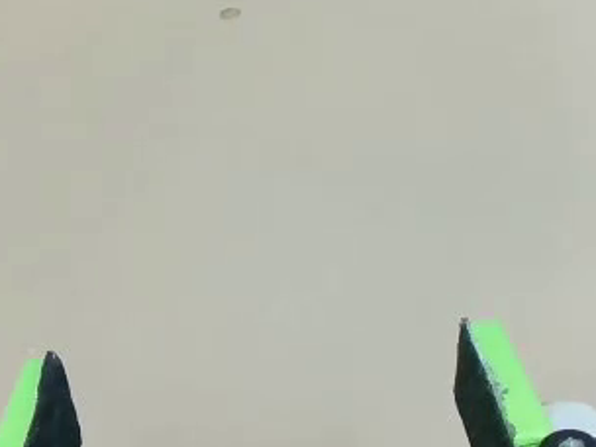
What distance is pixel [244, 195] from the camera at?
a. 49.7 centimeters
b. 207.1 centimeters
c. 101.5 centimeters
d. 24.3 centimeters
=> a.
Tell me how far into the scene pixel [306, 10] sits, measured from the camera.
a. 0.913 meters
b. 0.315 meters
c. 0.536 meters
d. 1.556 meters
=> c.
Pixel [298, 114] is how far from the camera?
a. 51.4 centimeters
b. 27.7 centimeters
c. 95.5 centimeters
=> a.
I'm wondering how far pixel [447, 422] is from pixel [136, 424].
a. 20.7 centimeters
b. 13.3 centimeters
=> a.
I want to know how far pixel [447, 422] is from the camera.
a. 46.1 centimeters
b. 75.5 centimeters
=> a.
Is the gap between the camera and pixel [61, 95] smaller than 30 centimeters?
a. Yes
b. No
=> b.
